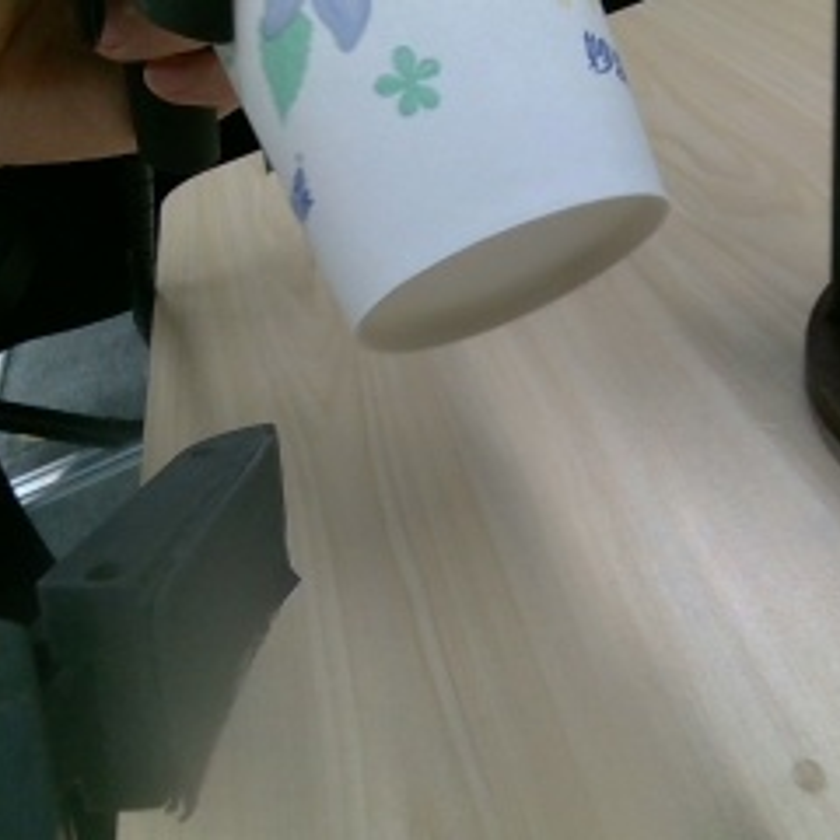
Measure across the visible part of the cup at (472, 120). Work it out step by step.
Actual span ≈ 5.0 cm
Edges: (288, 194), (620, 61)
Span in pixels = √((620 - 288)² + (194 - 61)²) = 358 px
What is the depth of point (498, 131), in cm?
9.6
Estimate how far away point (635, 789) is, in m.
0.158
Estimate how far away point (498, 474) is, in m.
0.226
